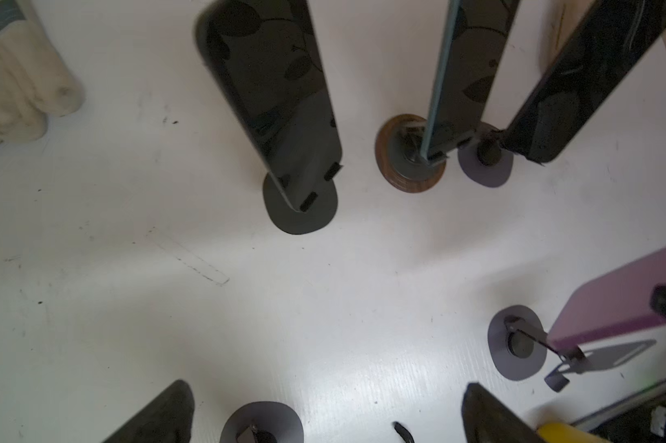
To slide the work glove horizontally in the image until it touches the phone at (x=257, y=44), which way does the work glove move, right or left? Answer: right
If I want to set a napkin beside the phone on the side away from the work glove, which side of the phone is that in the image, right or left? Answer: right
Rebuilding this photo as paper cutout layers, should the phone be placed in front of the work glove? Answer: yes
